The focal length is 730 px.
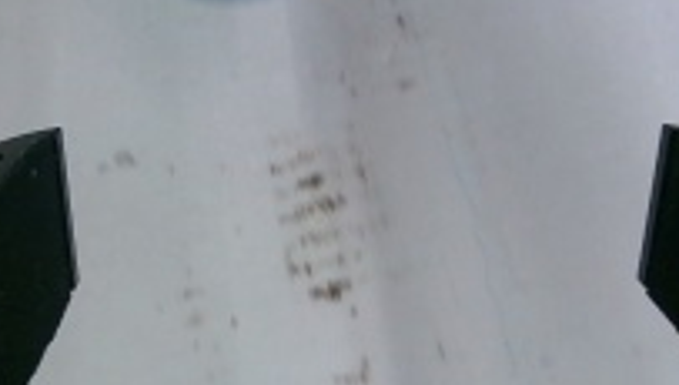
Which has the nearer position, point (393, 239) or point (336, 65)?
point (393, 239)

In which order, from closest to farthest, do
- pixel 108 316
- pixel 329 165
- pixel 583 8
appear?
pixel 108 316, pixel 329 165, pixel 583 8

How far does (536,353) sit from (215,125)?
15.8 centimetres

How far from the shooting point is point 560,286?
29.8cm

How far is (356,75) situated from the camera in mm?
320

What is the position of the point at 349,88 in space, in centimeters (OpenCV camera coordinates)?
(0.4, -4.6, 31.9)

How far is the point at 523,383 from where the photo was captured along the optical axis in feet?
0.942

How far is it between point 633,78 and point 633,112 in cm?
1.6

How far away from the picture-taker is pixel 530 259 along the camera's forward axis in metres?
0.300

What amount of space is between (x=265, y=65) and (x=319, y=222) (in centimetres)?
7.6

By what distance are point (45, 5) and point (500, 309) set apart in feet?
0.795

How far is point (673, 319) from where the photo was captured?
0.103 meters

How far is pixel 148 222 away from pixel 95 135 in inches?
1.85

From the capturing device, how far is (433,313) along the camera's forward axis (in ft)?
0.960

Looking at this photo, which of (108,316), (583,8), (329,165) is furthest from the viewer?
(583,8)

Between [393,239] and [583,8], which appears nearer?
[393,239]

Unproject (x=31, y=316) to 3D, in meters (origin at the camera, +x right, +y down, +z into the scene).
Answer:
(-0.038, 0.015, 0.089)

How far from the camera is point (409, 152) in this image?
311 mm

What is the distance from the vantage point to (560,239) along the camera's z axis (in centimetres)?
30.3

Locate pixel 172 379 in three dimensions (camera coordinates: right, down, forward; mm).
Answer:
(-65, 71, 282)

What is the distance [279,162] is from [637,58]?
0.540ft

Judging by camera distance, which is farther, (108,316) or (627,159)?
(627,159)

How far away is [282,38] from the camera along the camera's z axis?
32.4 cm
